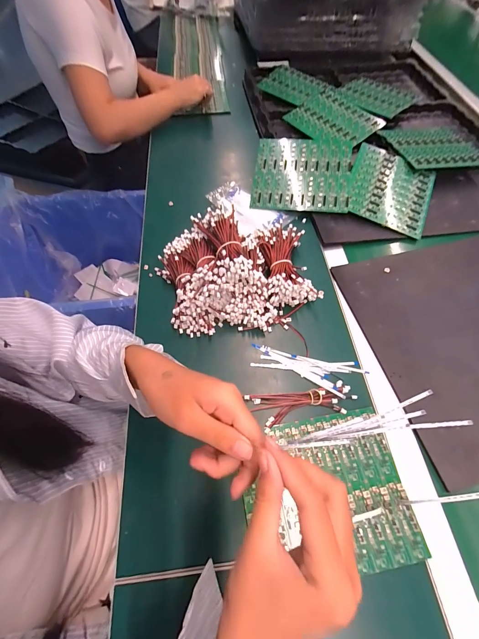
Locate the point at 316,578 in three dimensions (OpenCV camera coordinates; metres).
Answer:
(0.039, 0.132, 0.140)

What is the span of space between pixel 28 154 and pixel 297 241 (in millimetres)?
1285

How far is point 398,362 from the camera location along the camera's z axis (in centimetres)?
42.4

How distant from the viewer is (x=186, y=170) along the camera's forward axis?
747mm

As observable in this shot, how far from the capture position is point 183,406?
0.207 m

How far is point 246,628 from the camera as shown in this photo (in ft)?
0.471

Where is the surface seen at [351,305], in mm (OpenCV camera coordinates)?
(191, -25, 472)

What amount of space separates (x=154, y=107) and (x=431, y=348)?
81.7 centimetres

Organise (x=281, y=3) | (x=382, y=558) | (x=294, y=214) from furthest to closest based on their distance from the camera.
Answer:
1. (x=281, y=3)
2. (x=294, y=214)
3. (x=382, y=558)

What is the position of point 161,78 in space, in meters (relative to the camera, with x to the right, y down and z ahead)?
(-0.211, -0.650, 0.743)

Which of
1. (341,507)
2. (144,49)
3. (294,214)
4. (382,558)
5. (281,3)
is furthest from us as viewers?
(144,49)

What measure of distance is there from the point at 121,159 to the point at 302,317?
74.8 cm

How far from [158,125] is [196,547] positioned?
859 mm

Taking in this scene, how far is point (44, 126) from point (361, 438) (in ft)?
5.315

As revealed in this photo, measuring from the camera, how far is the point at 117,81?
0.710 metres

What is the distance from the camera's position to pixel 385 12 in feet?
2.720

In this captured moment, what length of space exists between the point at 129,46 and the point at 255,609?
48.01 inches

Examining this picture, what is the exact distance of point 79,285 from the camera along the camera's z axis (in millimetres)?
922

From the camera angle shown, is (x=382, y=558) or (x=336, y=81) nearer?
(x=382, y=558)

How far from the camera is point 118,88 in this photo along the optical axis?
72.3cm

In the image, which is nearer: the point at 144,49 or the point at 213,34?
the point at 213,34

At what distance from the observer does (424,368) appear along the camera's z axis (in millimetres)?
423

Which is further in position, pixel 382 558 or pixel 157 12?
pixel 157 12
